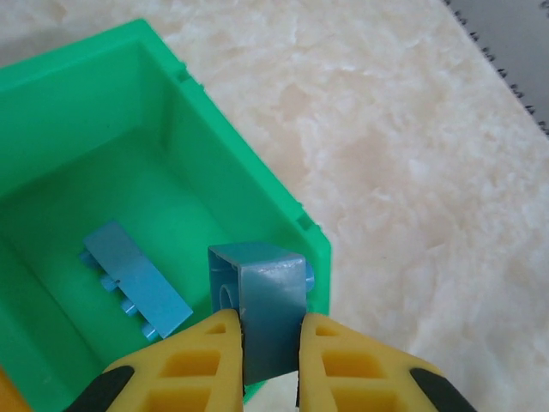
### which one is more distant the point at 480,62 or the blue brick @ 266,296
point at 480,62

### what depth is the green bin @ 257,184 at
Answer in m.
0.156

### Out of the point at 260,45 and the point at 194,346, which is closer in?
point at 194,346

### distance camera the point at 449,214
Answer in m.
0.292

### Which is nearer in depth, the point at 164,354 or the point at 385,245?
point at 164,354

